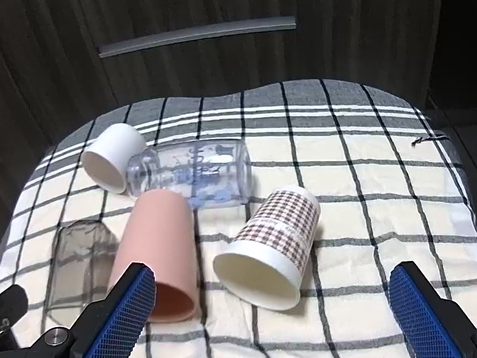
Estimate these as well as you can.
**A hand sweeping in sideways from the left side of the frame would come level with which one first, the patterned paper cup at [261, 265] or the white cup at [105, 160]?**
the white cup

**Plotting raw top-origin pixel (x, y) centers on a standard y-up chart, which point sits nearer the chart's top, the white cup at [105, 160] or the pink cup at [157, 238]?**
the pink cup

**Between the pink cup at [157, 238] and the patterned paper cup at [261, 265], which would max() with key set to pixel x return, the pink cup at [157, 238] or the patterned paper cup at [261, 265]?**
the patterned paper cup

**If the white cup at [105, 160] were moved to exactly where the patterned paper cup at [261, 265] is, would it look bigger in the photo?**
yes

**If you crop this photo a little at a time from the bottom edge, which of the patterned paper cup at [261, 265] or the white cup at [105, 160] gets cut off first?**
the patterned paper cup

